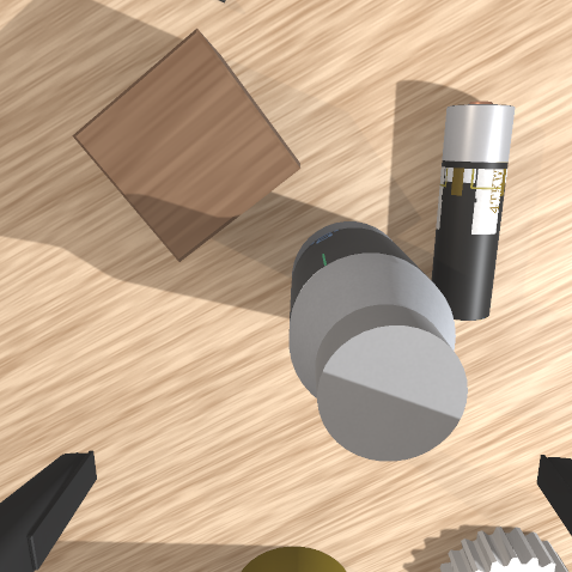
forward distance from the gripper tips along the gripper's pointing direction to the block:
0.04 metres
the battery distance from fingertips:
0.10 metres
lateral correction for the bottle at pixel (373, 344):
right
hand-frame displacement to the spot at (310, 261):
left: 0.00 metres, up: 0.03 metres and forward: 0.05 metres
L/R offset from the fingertips to the block:
left: 0.03 metres
the spot at (163, 518) lateral offset from the fingertips:
left: 0.06 metres
the bottle at pixel (373, 344) vertical offset from gripper line, gripper frame:
up: 0.03 metres
